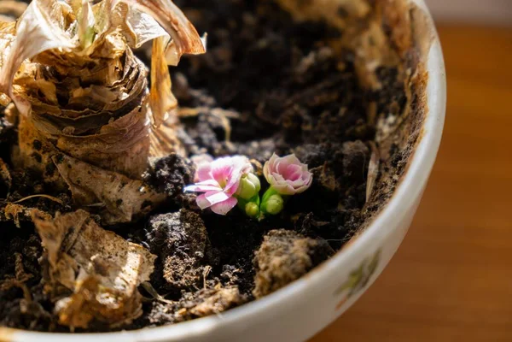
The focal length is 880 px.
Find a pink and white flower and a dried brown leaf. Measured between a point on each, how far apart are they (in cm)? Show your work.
Pink and white flower: at (220, 183), depth ≈ 22.6 cm
Dried brown leaf: at (107, 190), depth ≈ 22.1 cm
Offset in the image plane ≈ 2.8 cm
Depth offset = 22.6 - 22.1 = 0.5 cm
Straight-line distance = sqrt(offset in the image plane^2 + depth offset^2) = sqrt(2.8^2 + 0.5^2) = 2.8 cm
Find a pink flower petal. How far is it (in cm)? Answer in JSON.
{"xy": [202, 188], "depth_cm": 21.8}
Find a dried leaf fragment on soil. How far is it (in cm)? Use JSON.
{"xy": [91, 270], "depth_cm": 20.1}
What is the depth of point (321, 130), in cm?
25.6
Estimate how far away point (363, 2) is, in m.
0.267
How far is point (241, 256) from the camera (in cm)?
21.9
